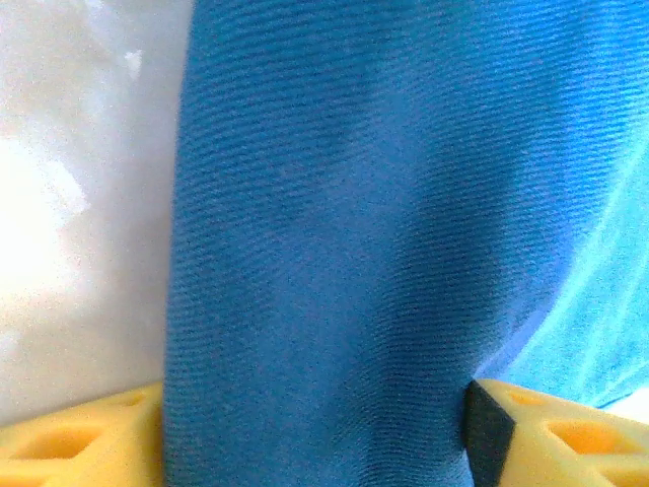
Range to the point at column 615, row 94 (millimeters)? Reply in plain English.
In this image, the depth of the point at column 615, row 94 is roughly 75 mm.

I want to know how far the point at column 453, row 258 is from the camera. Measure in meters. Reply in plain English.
In camera coordinates, the point at column 453, row 258 has a depth of 0.079 m.

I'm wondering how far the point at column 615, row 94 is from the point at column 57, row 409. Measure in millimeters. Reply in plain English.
distance from the point at column 57, row 409 to the point at column 615, row 94 is roughly 123 mm

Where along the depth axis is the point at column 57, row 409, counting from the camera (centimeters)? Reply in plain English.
From the lens, the point at column 57, row 409 is about 7.6 cm away.

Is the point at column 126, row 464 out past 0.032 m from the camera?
yes

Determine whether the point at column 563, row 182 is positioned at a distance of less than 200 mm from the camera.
yes

